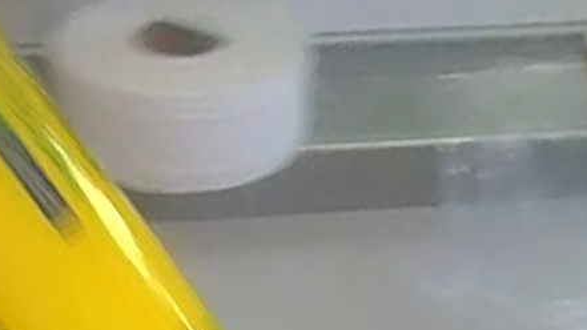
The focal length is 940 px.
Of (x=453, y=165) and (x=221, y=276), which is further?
(x=221, y=276)

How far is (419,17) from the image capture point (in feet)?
3.20

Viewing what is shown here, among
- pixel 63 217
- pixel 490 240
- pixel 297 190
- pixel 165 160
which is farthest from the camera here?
pixel 490 240

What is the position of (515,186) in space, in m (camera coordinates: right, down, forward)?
(0.202, 0.020, 0.867)

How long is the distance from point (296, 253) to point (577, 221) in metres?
0.27

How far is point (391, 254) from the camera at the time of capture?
2.891 ft

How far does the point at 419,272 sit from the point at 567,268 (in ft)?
0.46

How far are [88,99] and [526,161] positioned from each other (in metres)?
0.40

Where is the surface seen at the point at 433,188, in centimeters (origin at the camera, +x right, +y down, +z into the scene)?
(12.5, 2.1, 85.0)

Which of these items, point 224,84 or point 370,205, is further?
point 370,205

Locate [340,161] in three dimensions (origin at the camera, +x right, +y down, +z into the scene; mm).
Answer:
(39, -3, 801)

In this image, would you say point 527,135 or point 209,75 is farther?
point 527,135

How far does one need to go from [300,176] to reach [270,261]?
7.10 inches

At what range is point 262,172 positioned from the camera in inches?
29.80

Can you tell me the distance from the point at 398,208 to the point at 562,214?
158 millimetres

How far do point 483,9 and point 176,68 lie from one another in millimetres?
408

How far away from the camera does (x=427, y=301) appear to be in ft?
3.00

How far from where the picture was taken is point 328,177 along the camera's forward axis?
0.81 meters

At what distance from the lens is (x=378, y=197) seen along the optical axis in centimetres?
84.1

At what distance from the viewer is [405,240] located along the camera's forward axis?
0.87 meters

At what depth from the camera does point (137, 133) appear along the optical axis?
2.338ft

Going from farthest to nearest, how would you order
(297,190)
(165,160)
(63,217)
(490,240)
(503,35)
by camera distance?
(503,35) → (490,240) → (297,190) → (165,160) → (63,217)

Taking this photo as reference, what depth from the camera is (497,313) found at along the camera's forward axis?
92.2 centimetres
